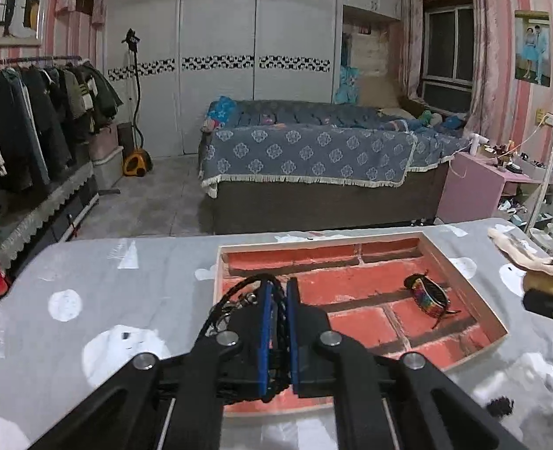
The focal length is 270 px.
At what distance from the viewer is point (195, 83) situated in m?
2.86

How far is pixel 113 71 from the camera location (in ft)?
8.24

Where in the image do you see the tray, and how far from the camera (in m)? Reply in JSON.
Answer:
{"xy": [467, 285], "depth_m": 0.299}

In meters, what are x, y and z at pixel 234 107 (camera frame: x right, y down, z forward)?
(-0.438, -1.207, 2.590)

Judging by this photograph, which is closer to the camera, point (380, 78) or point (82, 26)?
point (82, 26)

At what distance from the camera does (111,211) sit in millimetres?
2029

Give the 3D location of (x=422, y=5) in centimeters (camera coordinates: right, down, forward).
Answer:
(180.7, -267.7, 212.1)

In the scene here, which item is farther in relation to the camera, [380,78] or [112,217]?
[380,78]

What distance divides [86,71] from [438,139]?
8.997 ft

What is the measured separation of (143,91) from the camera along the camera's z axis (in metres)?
2.75

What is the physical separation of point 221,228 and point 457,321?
1.47 m

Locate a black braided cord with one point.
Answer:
(259, 276)

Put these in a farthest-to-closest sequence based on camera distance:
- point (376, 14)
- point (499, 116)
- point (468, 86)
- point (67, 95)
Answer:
point (376, 14) → point (468, 86) → point (499, 116) → point (67, 95)

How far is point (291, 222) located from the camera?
1.69 meters

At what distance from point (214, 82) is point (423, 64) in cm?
271.9

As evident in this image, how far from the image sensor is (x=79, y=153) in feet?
6.09

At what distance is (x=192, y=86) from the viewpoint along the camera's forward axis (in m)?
2.87

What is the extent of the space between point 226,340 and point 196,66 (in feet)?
11.26

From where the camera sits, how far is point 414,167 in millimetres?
1619
